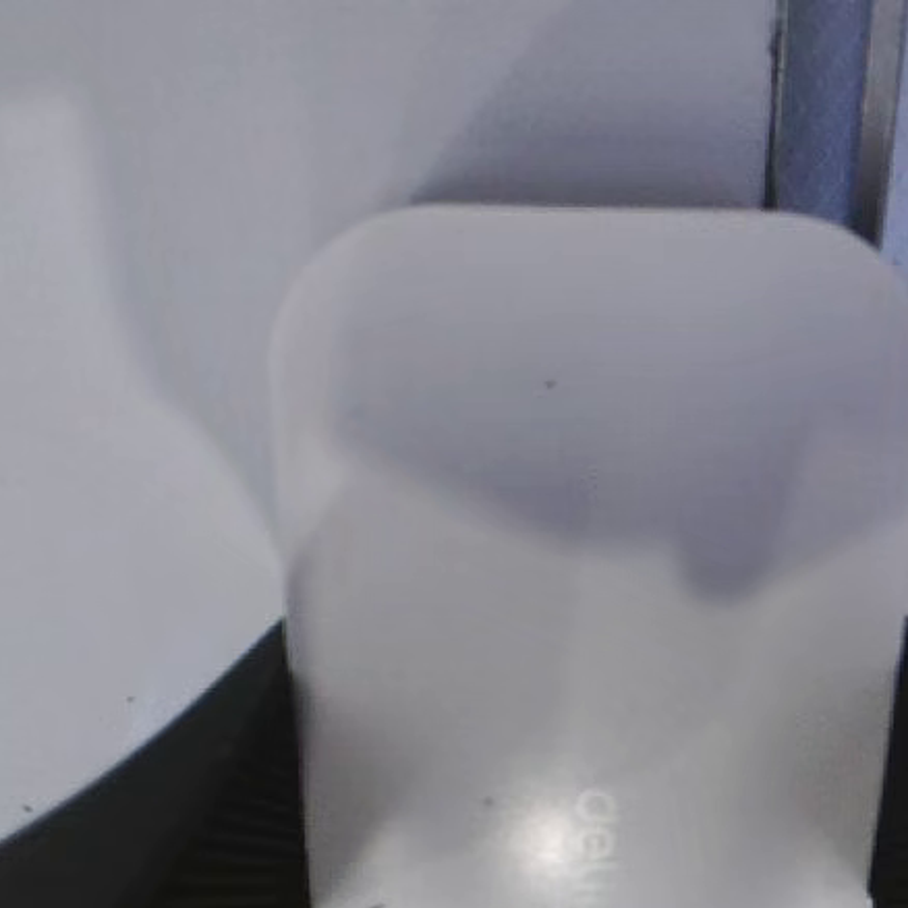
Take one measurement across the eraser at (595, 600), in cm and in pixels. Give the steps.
Real span ≈ 6.4 cm
Edges: (289, 600), (902, 600)
Span in pixels = 902 - 289 = 613 px
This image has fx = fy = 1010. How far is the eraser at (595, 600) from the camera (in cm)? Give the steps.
Depth = focal length · real span / span in pixels = 1010 · 6.4 / 613 = 10.5 cm
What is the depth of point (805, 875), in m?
0.114
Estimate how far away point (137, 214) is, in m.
0.114
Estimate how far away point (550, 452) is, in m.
0.101
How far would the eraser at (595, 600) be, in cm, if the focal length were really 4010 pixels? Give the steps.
Depth = focal length · real span / span in pixels = 4010 · 6.4 / 613 = 41.9 cm
